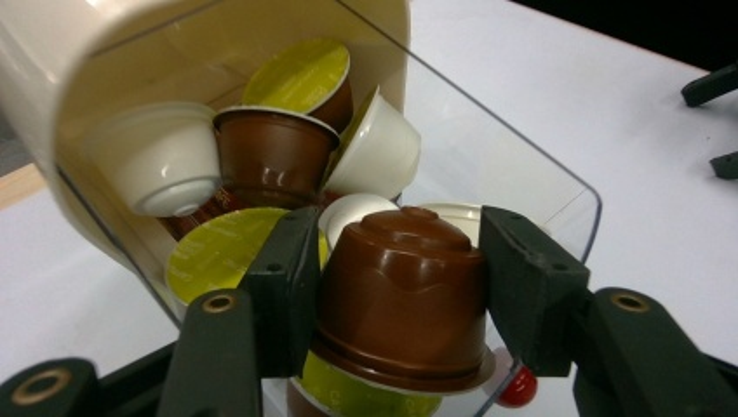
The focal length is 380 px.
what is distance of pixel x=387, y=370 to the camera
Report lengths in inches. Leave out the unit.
3.2
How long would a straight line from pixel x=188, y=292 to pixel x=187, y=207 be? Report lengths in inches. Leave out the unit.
2.2
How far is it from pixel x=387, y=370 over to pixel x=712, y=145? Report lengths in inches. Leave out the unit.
16.2
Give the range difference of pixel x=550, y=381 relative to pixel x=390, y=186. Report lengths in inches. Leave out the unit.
2.8
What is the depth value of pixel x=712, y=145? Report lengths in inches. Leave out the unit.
13.3
